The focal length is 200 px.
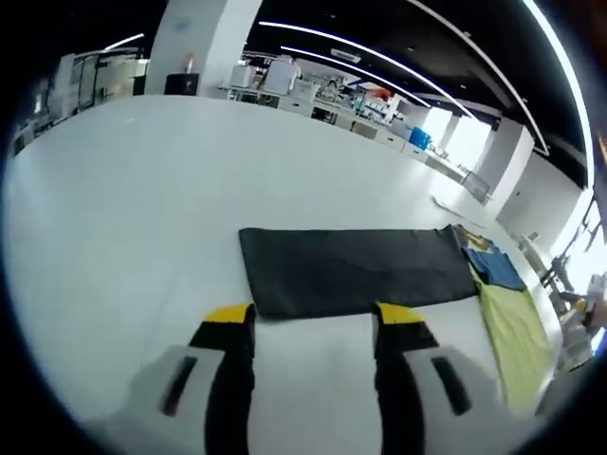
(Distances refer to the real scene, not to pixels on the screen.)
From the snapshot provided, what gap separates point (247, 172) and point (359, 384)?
0.906 ft

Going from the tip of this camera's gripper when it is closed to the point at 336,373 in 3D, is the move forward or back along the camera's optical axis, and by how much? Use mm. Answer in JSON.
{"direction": "back", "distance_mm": 23}

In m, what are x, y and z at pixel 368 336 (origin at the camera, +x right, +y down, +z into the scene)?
(0.043, 0.087, 0.129)

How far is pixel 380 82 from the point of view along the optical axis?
5240 mm

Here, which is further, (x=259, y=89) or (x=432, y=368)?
(x=259, y=89)

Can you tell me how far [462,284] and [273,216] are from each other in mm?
263

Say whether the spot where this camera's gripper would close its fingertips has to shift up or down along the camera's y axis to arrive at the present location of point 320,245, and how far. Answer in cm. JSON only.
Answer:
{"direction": "up", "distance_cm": 2.7}

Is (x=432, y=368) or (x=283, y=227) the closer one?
(x=432, y=368)

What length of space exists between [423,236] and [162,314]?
331mm

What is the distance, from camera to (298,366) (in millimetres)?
100

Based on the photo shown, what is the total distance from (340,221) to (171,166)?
0.806 feet

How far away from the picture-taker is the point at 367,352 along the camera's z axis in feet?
0.39

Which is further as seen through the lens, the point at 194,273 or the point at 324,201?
the point at 324,201

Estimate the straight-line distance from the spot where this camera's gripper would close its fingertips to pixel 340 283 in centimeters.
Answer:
4.8

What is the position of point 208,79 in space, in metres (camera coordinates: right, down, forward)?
(-1.197, -1.649, 1.644)

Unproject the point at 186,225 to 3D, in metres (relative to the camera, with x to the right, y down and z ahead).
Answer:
(-0.116, 0.003, 0.159)

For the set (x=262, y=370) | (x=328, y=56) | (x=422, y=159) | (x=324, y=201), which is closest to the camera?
(x=262, y=370)

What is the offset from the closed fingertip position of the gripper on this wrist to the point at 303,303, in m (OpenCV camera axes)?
(-0.003, 0.010, 0.013)

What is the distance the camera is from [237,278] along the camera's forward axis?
13.9 cm

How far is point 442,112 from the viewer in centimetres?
505.5

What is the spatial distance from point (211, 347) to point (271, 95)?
92.57 inches

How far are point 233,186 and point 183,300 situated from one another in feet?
0.52

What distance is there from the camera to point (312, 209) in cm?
24.3

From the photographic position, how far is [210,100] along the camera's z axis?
0.74 meters

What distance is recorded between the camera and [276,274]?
0.15 metres

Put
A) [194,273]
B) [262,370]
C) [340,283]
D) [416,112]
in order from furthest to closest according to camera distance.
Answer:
[416,112] → [340,283] → [194,273] → [262,370]

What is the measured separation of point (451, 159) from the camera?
4.57 meters
